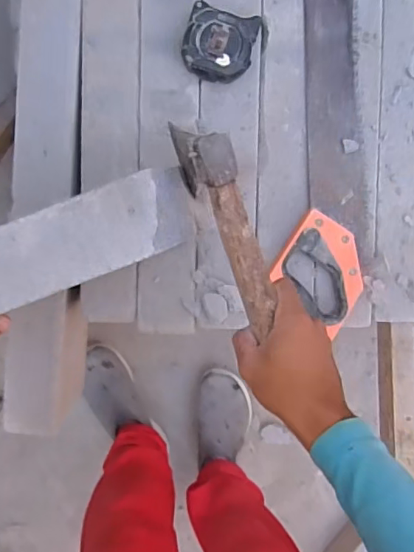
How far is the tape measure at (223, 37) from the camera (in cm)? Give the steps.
Edge pixels: (186, 26), (264, 47)
Physical span ≈ 9.7 cm
Span in pixels = √((264 − 186)² + (47 − 26)²) = 81 px
Focal length ≈ 510 px
Distance = focal length × physical span ÷ span in pixels = 510 × 9.7 ÷ 81 = 61.1 cm
